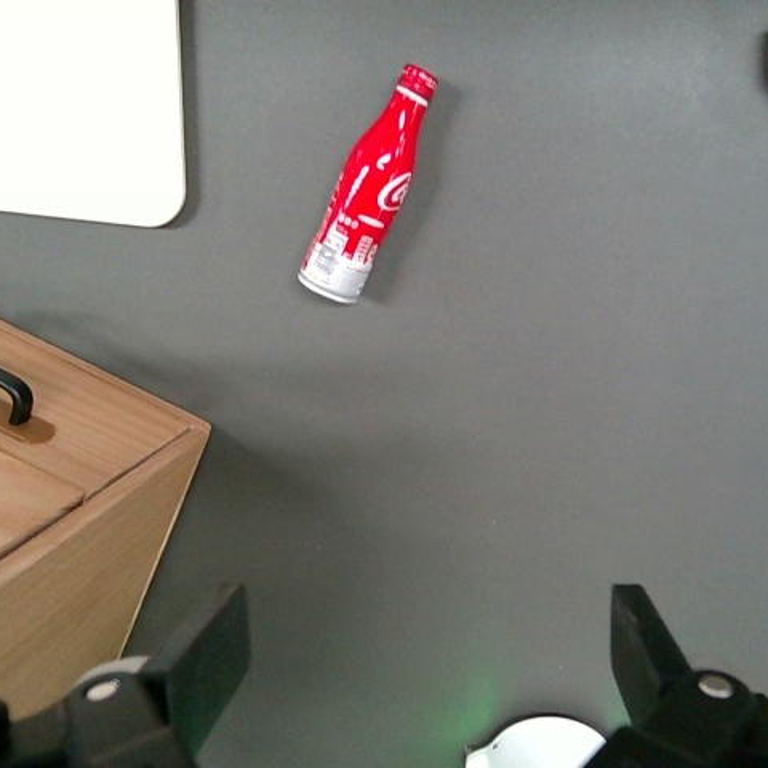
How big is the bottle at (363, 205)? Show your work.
Physical size ≈ 18.4 cm
Edge pixels: (325, 294), (422, 69)
Size in the image = √((422 - 325)² + (294 - 69)²) = 245 px
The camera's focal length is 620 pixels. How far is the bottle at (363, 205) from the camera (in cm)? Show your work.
Distance from the camera = focal length · physical size / size in the image = 620 · 18.4 / 245 = 46.6 cm
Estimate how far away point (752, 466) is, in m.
0.557
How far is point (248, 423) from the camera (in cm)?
57.5
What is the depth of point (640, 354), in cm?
53.4
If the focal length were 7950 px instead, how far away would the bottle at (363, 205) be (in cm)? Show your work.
Distance from the camera = focal length · physical size / size in the image = 7950 · 18.4 / 245 = 597.1 cm
